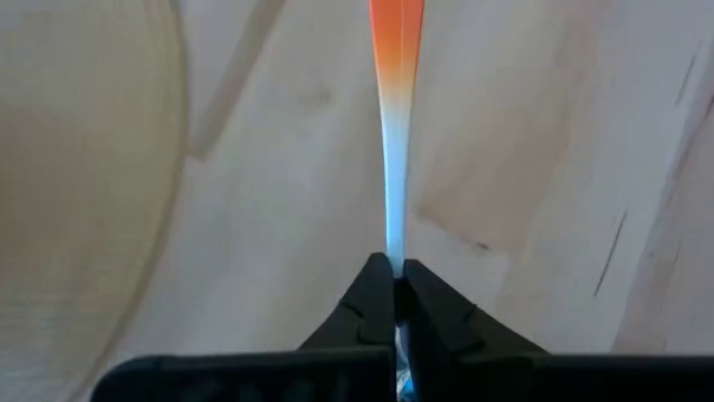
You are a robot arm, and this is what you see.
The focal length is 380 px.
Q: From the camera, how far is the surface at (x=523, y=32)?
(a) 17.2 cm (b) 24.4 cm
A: (a)
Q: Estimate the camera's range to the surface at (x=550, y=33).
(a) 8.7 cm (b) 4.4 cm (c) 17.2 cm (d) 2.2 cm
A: (c)
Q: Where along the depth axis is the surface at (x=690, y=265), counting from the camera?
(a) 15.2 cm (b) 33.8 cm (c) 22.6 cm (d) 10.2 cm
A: (a)
